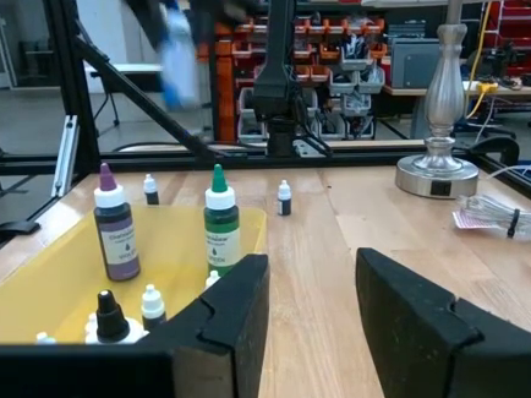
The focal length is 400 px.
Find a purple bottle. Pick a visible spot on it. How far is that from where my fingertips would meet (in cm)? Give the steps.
Where the fingertips would meet: pixel (313, 262), depth ≈ 10.9 cm
Purple bottle: pixel (116, 238), depth ≈ 38.3 cm
Forward = object depth − fingertip depth = 38.3 − 10.9 = 27.4 cm
Right of the fingertips ≈ -16.4 cm
Down from the fingertips ≈ 2.3 cm
Distance = √(forward² + right² + down²) = √(27.4² + (-16.4)² + 2.3²) = 32.0 cm
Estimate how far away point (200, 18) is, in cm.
41.7
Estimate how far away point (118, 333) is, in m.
0.19
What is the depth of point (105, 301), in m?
0.18
